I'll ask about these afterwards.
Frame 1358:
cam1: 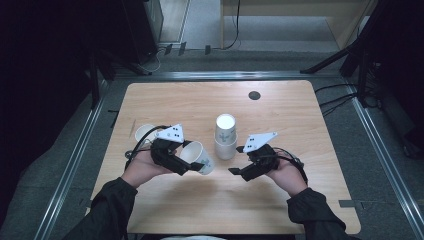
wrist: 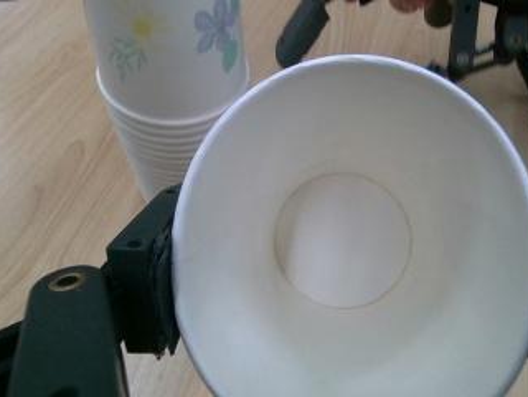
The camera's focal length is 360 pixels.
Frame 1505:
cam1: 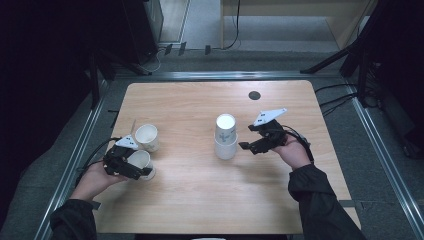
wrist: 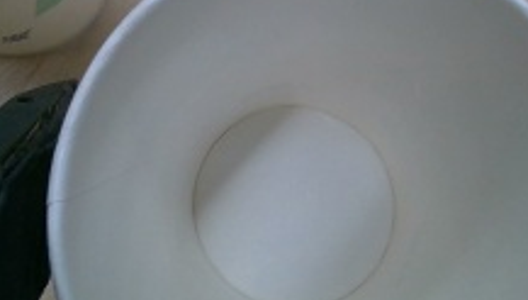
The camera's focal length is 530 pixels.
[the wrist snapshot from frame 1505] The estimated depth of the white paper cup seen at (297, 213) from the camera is 13.6 centimetres.
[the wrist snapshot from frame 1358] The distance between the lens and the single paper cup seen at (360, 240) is 11.2 centimetres.
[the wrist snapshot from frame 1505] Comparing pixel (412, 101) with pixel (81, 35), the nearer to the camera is pixel (412, 101).
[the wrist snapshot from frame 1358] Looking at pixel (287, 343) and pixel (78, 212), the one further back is pixel (78, 212).
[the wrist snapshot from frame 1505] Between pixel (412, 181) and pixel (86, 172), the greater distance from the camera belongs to pixel (412, 181).
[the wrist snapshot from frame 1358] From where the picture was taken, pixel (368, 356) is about 8.6 centimetres away.
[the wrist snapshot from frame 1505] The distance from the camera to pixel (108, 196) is 8.4 centimetres.
